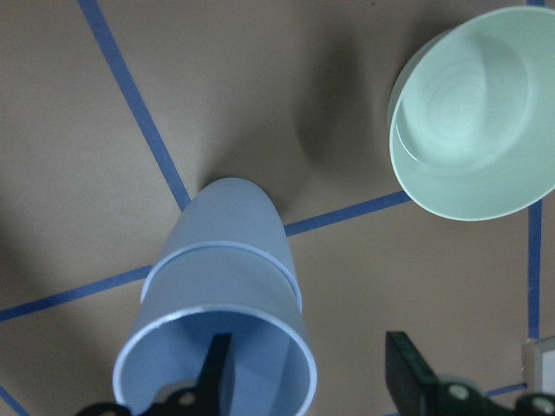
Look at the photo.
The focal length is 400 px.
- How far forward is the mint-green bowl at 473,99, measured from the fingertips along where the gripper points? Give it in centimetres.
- 10.9cm
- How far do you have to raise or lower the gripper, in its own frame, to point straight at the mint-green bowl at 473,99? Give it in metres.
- up by 0.115m
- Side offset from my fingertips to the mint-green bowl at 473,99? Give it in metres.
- right by 0.111m
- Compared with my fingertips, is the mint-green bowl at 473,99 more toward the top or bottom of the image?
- top
